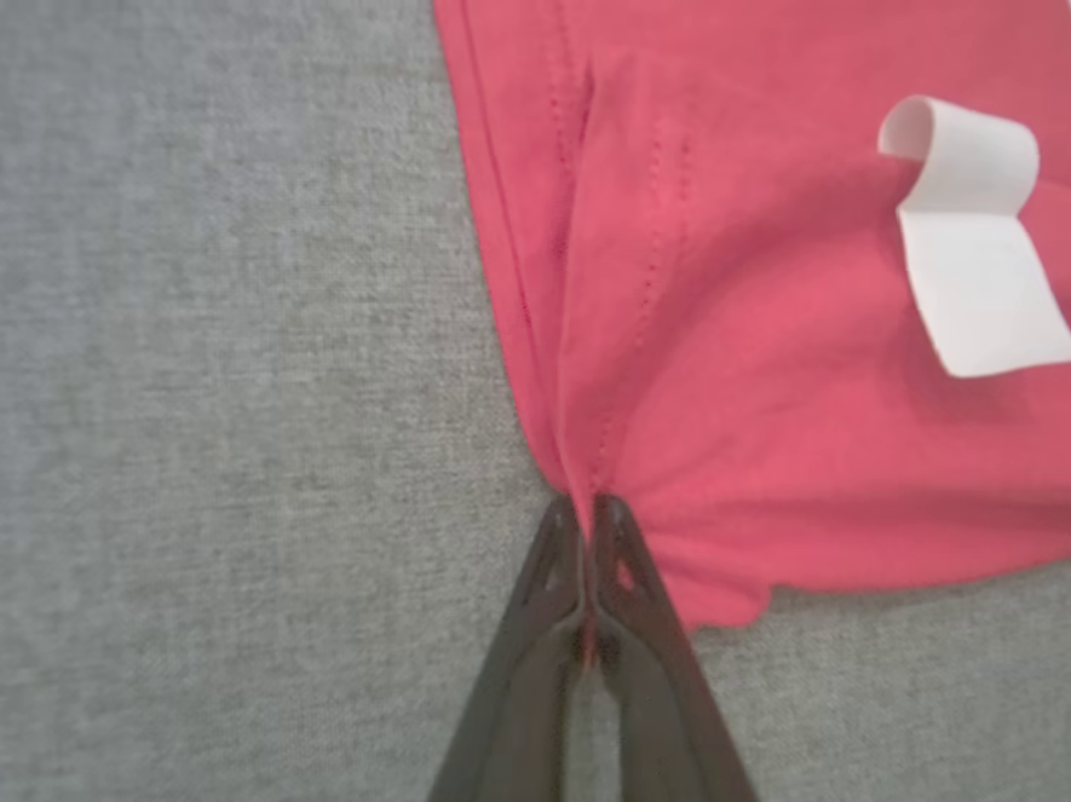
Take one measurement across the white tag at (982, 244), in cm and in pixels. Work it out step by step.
Actual size ≈ 4.7 cm
Edges: (942, 102), (1017, 369)
Size in pixels = √((1017 − 942)² + (369 − 102)²) = 277 px
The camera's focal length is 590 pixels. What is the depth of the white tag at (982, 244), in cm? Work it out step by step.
Distance from the camera = focal length × actual size / size in pixels = 590 × 4.7 / 277 = 10.0 cm
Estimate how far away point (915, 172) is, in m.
0.10
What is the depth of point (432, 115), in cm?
9.7
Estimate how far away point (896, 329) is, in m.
0.11
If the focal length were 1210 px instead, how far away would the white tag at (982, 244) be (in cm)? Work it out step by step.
Distance from the camera = focal length × actual size / size in pixels = 1210 × 4.7 / 277 = 20.5 cm
